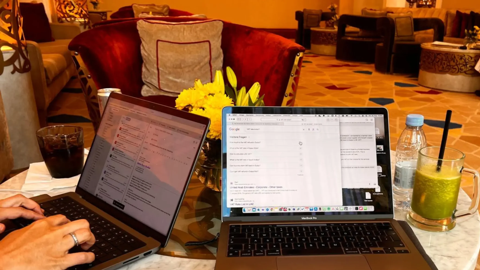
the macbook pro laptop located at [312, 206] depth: 0.925 meters
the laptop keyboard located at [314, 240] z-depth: 0.874 meters
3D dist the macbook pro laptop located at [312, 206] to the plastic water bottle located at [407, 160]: 0.247 meters
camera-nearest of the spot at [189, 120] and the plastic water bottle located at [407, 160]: The spot at [189, 120]
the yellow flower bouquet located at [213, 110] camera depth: 1.008 meters
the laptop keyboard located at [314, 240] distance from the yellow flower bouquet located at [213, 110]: 0.301 meters
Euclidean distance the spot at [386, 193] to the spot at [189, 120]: 0.333 meters
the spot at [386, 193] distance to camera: 0.940 meters
